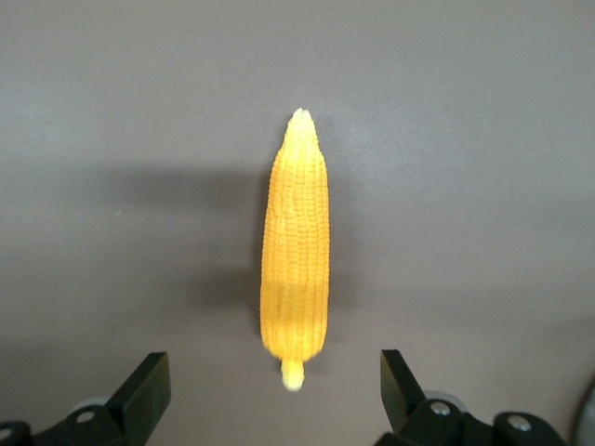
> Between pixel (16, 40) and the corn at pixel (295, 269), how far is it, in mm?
~264 mm
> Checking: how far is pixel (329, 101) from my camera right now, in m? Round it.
~0.27 m
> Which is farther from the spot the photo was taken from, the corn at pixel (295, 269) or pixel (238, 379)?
Pixel (238, 379)
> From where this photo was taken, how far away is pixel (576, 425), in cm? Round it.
~30 cm
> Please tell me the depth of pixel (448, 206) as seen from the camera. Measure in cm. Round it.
~28 cm
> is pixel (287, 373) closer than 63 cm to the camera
Yes
